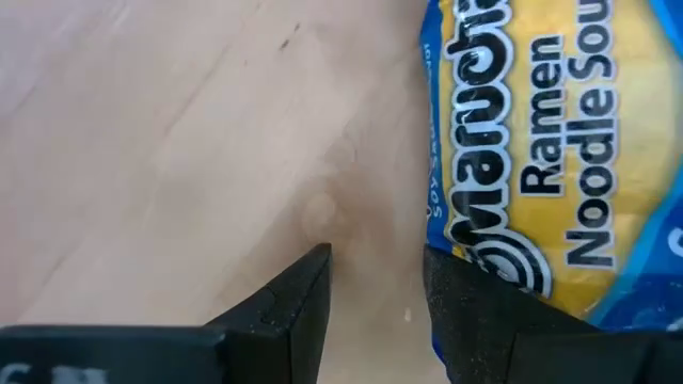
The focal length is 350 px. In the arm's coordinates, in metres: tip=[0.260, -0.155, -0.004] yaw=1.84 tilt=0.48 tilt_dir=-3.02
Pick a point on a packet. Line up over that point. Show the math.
Packet: at (544, 160)
Where the gripper would land: (373, 254)
Offset right in the picture ≈ 0.037 m
Offset up in the picture ≈ 0.024 m
Picture right, in the arm's axes = (cos(yaw), sin(yaw)) = (cos(1.84), sin(1.84)) = (-0.266, 0.964)
Picture up, in the arm's axes = (-sin(yaw), cos(yaw)) = (-0.964, -0.266)
Move = offset right × picture right + offset up × picture up = 0.037 × (-0.266, 0.964) + 0.024 × (-0.964, -0.266) = (-0.033, 0.029) m
New position = tip + move = (0.260, -0.155) + (-0.033, 0.029) = (0.227, -0.126) m
Distance to move = √((-0.033)² + 0.029²) = 0.044 m
Lined up before the move (within 0.02 m)? 0.044 ≥ 0.02, so no
